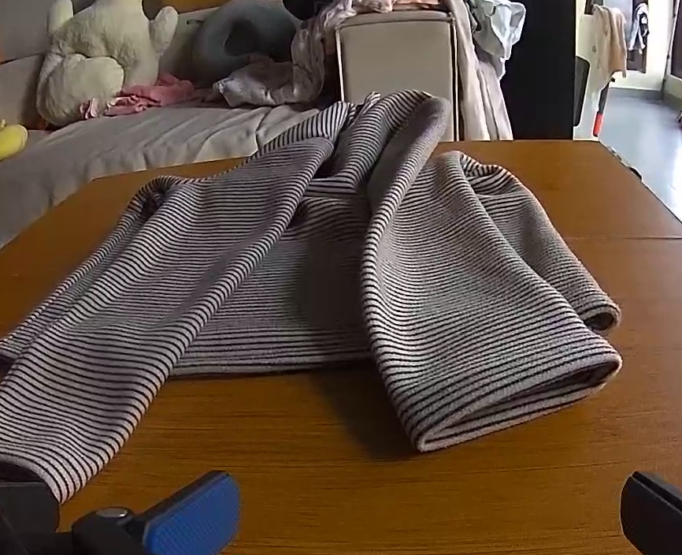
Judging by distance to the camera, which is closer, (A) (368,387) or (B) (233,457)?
(B) (233,457)

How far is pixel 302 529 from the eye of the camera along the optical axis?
18.4 cm

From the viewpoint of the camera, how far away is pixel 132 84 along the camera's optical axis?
1672 mm

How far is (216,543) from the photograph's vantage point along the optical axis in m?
0.117

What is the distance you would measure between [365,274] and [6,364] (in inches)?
8.74

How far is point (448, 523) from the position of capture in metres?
0.178

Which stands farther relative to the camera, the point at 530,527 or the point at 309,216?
the point at 309,216

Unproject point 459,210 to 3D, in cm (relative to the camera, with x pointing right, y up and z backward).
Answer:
(7.3, 4.2, -36.2)

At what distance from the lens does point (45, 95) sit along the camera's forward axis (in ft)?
5.708

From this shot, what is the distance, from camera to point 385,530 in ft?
0.588

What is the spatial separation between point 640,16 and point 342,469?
443.4 centimetres

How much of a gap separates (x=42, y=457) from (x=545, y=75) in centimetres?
168.0

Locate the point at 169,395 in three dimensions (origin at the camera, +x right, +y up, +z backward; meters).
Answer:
(-0.080, -0.052, -0.261)

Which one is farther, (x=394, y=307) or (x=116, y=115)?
(x=116, y=115)

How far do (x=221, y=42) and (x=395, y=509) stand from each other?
1.707 metres

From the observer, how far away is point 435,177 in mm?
405

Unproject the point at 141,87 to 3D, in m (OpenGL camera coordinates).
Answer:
(-0.611, 0.573, -1.641)

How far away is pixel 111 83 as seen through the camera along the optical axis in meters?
1.662

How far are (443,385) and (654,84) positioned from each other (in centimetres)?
441.7

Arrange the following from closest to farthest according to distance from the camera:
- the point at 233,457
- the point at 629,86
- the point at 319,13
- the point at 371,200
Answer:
the point at 233,457 → the point at 371,200 → the point at 319,13 → the point at 629,86

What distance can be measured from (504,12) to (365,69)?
439mm

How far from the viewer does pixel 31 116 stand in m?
1.852

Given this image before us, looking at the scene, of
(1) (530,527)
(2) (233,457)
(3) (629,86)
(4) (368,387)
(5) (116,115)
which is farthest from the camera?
(3) (629,86)
